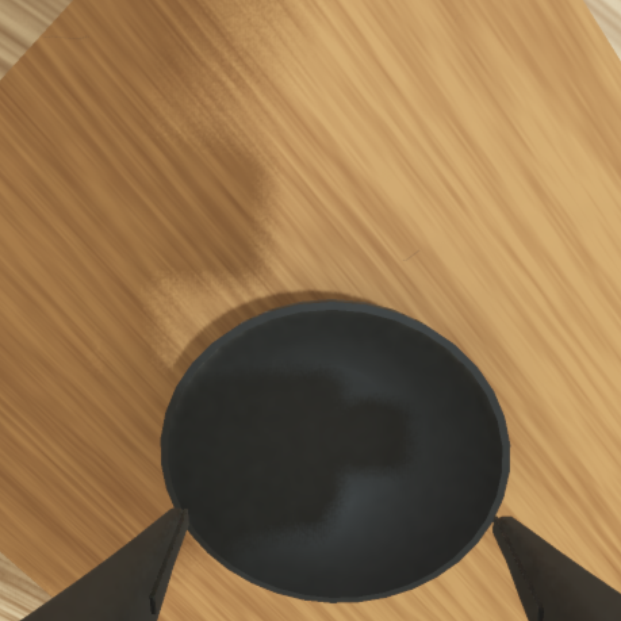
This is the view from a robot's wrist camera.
Q: Give me the direct distance from the bowl at x=336, y=451 to the spot at x=108, y=119. (in mm) Roughly is fine.
A: 181 mm
Q: Give me the direct distance from the spot at x=605, y=106 to the spot at x=206, y=98. (in mm) Roughly is fine.
A: 157 mm
Q: Give me the direct distance from the spot at x=35, y=449 to the spot at x=541, y=253. (in mm) Roughly is fine.
A: 262 mm
Q: Give me the direct distance from the spot at x=505, y=141 to the spot at x=398, y=570. (in mm) Roughly is fine.
A: 190 mm
Q: How far away does the spot at x=541, y=253 sit from the point where this was shot? (in mm) Roughly is fine.
A: 207 mm
